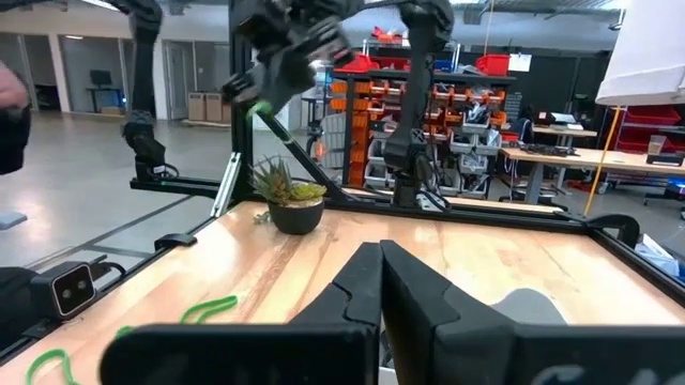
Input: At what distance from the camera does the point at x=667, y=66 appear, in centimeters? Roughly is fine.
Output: ~21 centimeters
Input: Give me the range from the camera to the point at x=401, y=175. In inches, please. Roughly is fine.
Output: ~28 inches
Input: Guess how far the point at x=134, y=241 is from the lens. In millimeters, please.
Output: ~2384 millimeters
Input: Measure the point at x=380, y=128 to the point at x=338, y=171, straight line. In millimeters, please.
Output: ~530 millimeters
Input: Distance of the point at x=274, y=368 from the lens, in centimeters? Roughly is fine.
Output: ~3 centimeters
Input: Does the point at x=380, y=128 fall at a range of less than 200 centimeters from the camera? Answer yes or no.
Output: no
